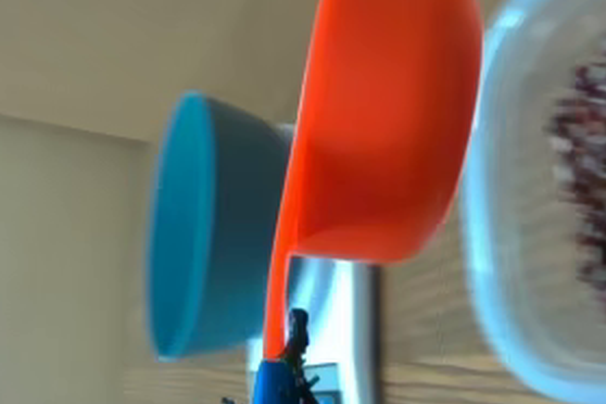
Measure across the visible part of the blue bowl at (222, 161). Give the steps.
Actual span: about 14.0 cm
Edges: (192, 352), (231, 107)
Span in the image = sqrt((231 - 192)^2 + (352 - 107)^2) = 248 px
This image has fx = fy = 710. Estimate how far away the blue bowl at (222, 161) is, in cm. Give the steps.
Depth = focal length * actual span / span in the image = 710 * 14.0 / 248 = 40.1 cm
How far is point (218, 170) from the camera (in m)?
0.373
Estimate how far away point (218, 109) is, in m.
0.402
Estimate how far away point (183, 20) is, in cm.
80.5
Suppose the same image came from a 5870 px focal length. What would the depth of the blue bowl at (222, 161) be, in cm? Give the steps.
Depth = focal length * actual span / span in the image = 5870 * 14.0 / 248 = 331.4 cm
